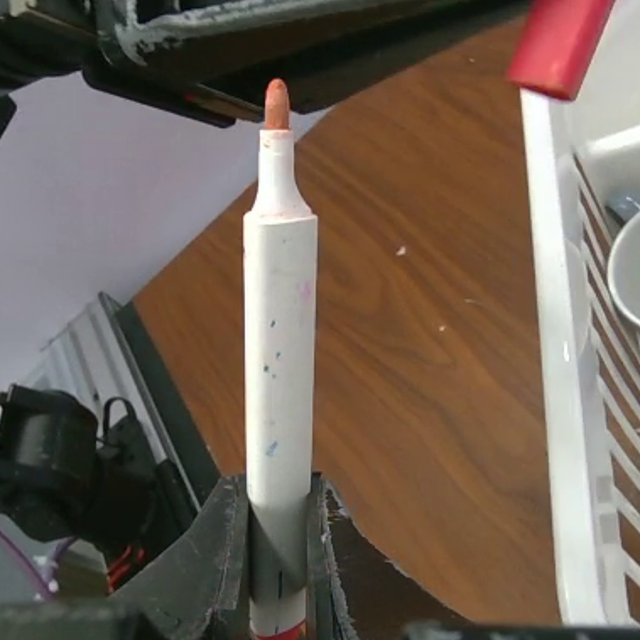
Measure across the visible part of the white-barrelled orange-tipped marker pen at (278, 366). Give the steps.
Physical size ≈ 1.2 cm
Edge pixels: (245, 366), (313, 366)
Size in pixels = 313 - 245 = 68 px
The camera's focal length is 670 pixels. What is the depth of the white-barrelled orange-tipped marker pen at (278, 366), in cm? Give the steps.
Depth = focal length · physical size / size in pixels = 670 · 1.2 / 68 = 11.8 cm
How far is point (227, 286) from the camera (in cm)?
61.8
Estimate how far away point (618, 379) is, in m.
0.27
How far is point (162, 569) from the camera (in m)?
0.09
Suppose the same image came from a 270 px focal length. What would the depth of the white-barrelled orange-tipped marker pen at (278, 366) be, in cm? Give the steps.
Depth = focal length · physical size / size in pixels = 270 · 1.2 / 68 = 4.8 cm
